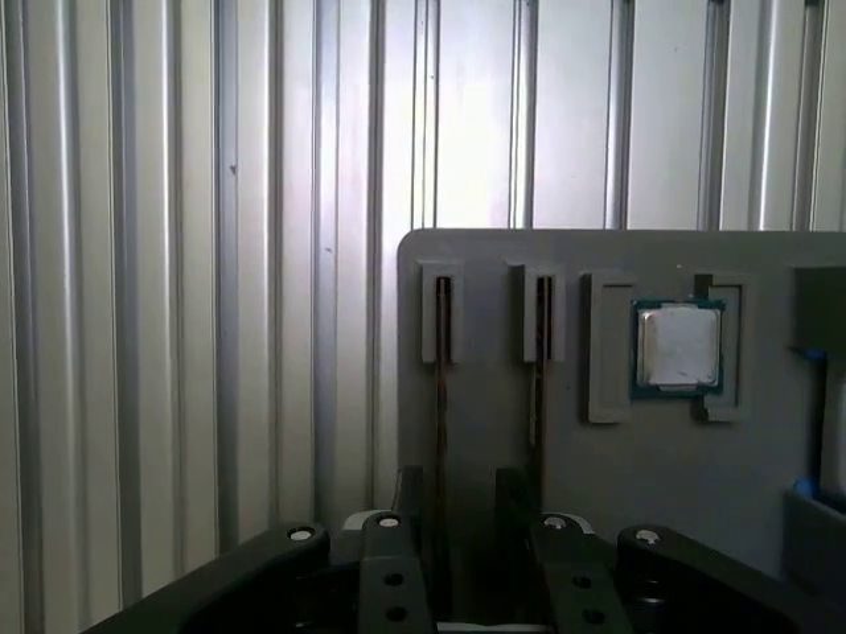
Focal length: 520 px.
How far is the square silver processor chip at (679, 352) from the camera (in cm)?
19.8
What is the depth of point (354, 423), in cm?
21.3
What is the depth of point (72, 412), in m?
0.209
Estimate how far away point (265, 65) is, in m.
0.203
